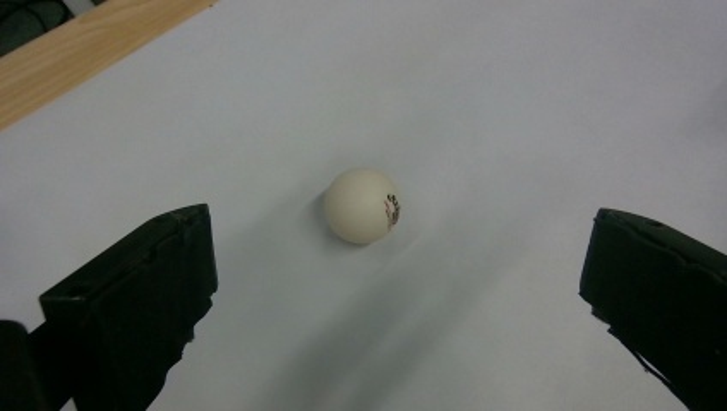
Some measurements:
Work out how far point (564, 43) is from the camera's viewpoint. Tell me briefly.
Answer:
That's 26.7 cm.
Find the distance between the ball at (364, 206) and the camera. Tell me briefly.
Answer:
The depth is 18.0 cm.
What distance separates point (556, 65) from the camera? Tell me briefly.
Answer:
The camera is 25.9 cm from point (556, 65).
